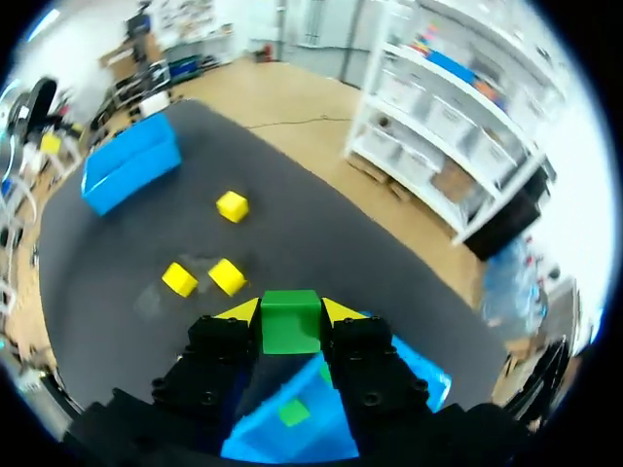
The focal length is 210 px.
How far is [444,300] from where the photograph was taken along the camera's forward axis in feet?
0.853

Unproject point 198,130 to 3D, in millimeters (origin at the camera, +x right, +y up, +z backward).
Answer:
(-255, 244, -434)

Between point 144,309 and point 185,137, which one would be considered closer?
point 144,309

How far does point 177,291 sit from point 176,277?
18mm

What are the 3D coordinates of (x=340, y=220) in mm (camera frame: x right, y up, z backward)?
(65, 11, -325)

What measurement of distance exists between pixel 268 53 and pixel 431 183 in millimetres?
3472

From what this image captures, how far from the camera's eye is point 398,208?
132.1cm

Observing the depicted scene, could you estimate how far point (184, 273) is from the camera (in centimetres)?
22.8

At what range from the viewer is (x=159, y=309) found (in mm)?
223

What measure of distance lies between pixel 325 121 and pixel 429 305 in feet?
6.326

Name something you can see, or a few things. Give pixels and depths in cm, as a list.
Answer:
- green cube (290, 324): 10.4 cm

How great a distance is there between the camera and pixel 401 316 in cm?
24.7

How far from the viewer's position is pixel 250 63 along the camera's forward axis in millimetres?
2829

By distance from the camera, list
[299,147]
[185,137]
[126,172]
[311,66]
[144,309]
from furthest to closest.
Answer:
[311,66]
[299,147]
[185,137]
[126,172]
[144,309]

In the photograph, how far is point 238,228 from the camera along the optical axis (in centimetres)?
30.3

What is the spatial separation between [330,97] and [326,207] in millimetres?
2365

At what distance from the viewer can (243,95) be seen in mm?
2036

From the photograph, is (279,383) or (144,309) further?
(144,309)
